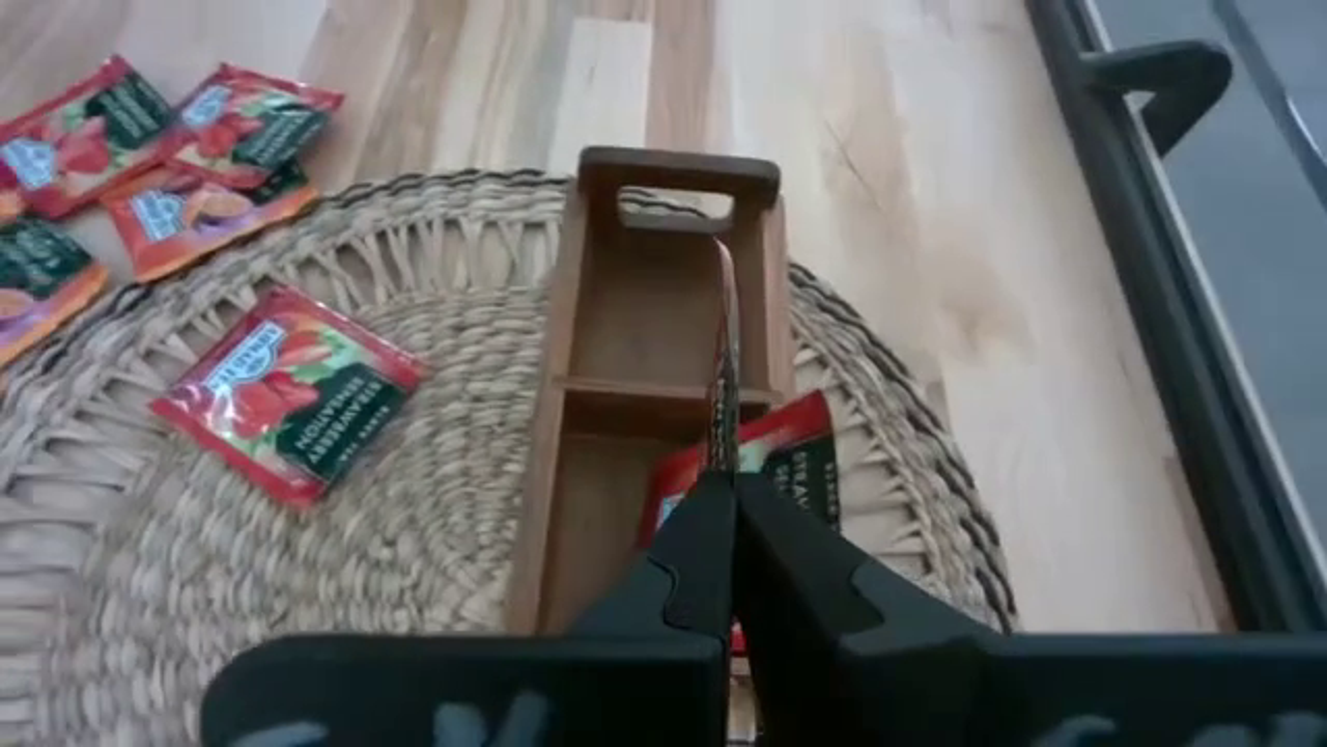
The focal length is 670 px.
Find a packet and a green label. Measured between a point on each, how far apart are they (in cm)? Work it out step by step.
Packet: pixel (297, 386), depth ≈ 24.6 cm
Green label: pixel (328, 428), depth ≈ 23.9 cm
Gap in the image plane ≈ 2.1 cm
Depth gap = 24.6 - 23.9 = 0.7 cm
Total distance = √(gap in the image plane² + depth gap²) = √(2.1² + 0.7²) = 2.2 cm
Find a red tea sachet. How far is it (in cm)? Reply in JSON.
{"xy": [94, 135], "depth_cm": 29.4}
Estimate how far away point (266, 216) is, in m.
0.28
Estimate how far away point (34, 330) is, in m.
0.25
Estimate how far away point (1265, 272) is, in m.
1.44
